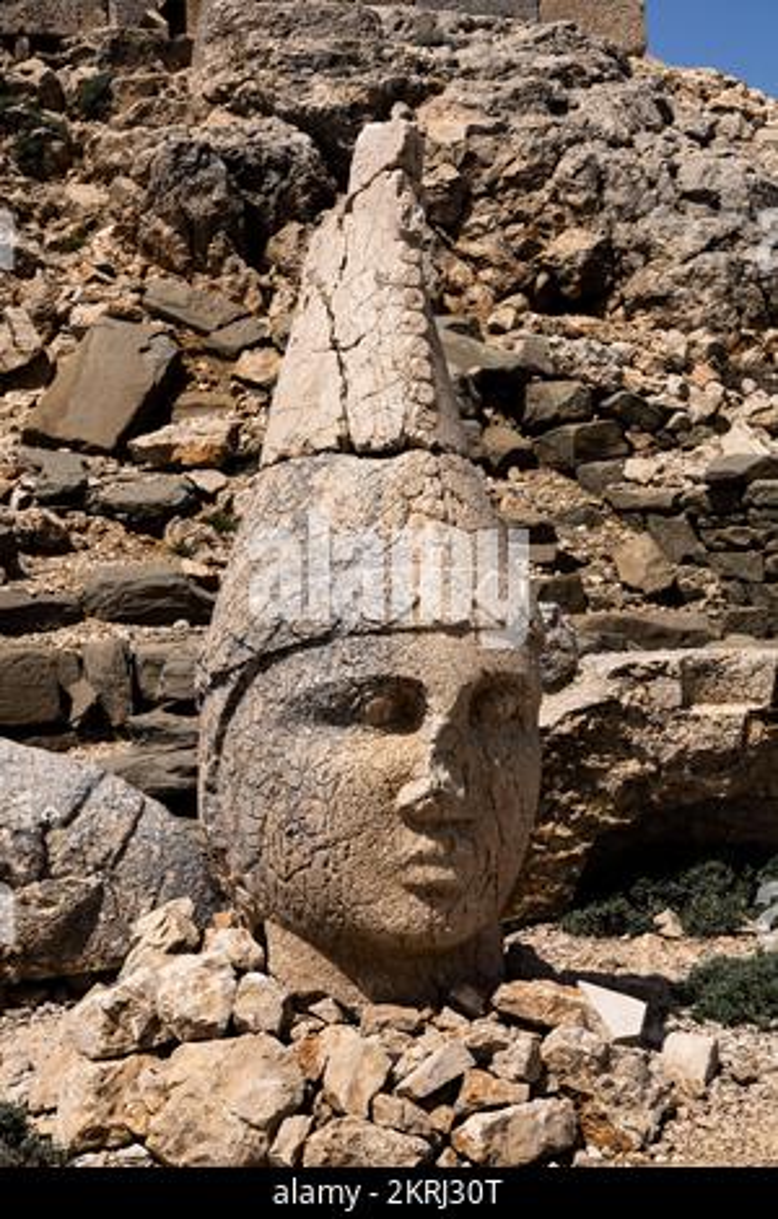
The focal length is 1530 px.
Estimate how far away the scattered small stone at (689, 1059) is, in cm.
435.2
